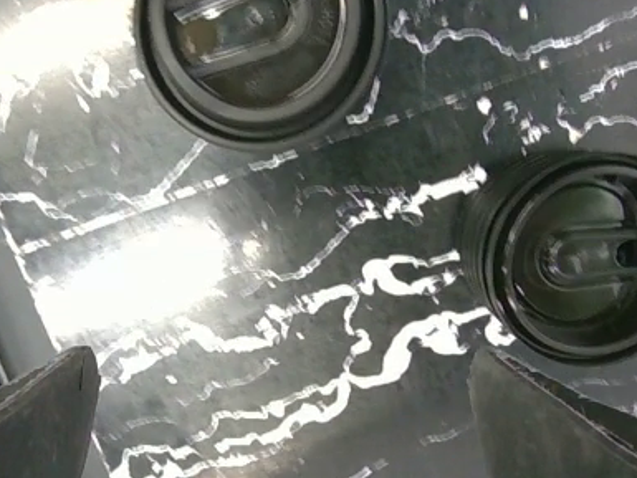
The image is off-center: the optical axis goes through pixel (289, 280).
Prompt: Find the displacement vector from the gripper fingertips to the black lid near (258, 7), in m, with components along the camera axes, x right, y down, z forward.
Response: [-0.009, -0.112, 0.070]

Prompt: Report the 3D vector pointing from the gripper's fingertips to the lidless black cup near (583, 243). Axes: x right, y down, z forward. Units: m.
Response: [0.129, -0.035, 0.131]

